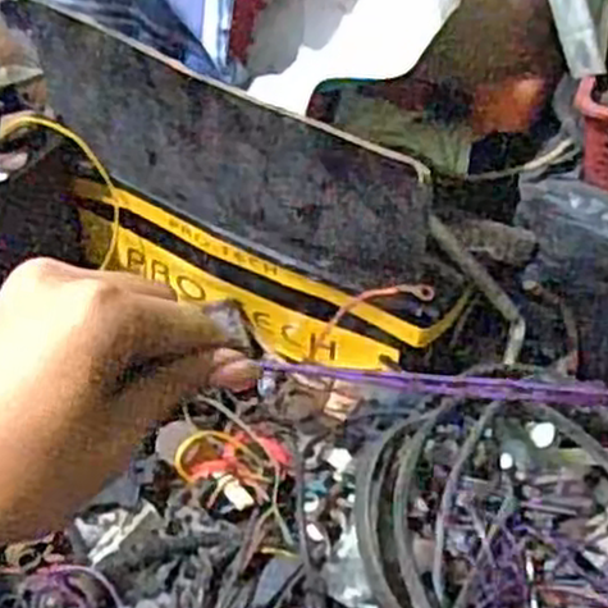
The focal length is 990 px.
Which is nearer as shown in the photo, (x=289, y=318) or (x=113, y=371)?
(x=113, y=371)

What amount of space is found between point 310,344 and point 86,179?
0.274 meters

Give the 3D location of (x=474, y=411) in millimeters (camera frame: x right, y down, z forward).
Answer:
(139, 88, 823)

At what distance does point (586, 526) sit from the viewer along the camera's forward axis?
83.1 cm

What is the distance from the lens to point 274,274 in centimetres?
93.5

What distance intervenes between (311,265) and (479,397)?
0.615 feet

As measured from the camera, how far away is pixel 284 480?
2.855ft

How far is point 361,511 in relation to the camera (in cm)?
74.4

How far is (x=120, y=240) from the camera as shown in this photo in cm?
100.1

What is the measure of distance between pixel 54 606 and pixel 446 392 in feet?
1.200

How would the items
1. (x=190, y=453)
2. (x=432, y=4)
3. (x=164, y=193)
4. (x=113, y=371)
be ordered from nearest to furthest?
(x=113, y=371)
(x=432, y=4)
(x=190, y=453)
(x=164, y=193)

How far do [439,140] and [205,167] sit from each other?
0.720 feet

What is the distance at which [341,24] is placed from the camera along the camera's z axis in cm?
78.1

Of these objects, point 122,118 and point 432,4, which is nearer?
point 432,4

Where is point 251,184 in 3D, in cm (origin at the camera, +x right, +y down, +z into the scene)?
(-4.6, -10.3, 85.5)

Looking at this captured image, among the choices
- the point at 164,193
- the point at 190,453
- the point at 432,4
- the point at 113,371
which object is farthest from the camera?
the point at 164,193

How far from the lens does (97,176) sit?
0.970 metres

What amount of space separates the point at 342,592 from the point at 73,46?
0.518 metres

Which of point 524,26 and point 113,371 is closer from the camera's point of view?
point 113,371

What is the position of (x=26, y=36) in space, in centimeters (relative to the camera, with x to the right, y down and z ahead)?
(-25.3, -24.3, 88.5)

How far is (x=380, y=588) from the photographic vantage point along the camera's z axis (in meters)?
0.735

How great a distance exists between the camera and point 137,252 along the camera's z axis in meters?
1.011

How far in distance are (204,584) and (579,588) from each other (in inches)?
11.68
